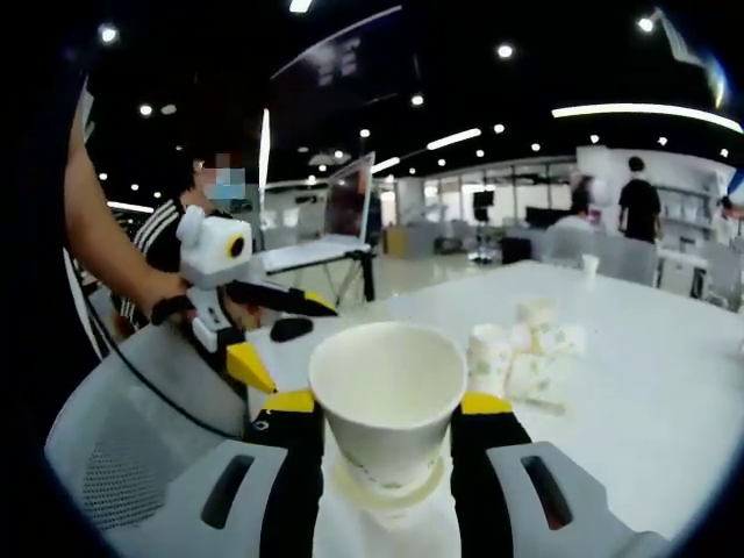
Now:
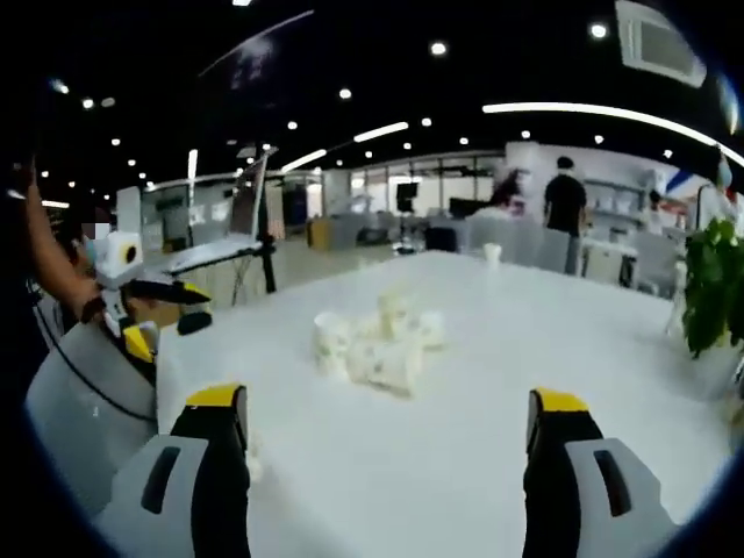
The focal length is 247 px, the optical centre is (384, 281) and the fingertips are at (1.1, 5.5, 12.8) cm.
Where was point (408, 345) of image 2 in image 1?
[561, 361]
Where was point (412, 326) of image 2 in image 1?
[558, 340]
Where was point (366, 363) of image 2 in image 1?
[529, 380]
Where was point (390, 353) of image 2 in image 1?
[551, 370]
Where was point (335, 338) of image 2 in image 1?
[497, 353]
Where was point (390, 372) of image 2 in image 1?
[553, 389]
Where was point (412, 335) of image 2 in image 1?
[560, 350]
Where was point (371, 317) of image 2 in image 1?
[518, 331]
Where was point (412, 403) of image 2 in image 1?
[567, 420]
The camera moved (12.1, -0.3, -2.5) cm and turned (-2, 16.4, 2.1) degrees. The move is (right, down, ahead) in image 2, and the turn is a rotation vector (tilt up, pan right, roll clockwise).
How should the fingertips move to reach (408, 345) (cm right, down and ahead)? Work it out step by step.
Same point in image 1: (561, 361)
Lens distortion: too large to triangulate
Depth by eye: about 30.1 cm
Right of the camera: about 3.0 cm
Down from the camera: about 8.0 cm
From the fingertips = (right, down, depth) - fingertips = (3.0, 8.0, 30.1) - (1.1, 5.5, 12.8) = (1.9, 2.5, 17.3) cm
Would the fingertips close on that exact spot? no
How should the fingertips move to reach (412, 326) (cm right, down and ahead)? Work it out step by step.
Same point in image 1: (558, 340)
Lens distortion: too large to triangulate
Depth by eye: about 37.3 cm
Right of the camera = (x - centre x) * depth / focal length = (412 - 384) * 37.3 / 247 = 4.2 cm
Down from the camera = (y - centre y) * depth / focal length = (326 - 281) * 37.3 / 247 = 6.8 cm
From the fingertips = (right, down, depth) - fingertips = (4.2, 6.8, 37.3) - (1.1, 5.5, 12.8) = (3.1, 1.3, 24.5) cm
Would the fingertips close on that exact spot? no
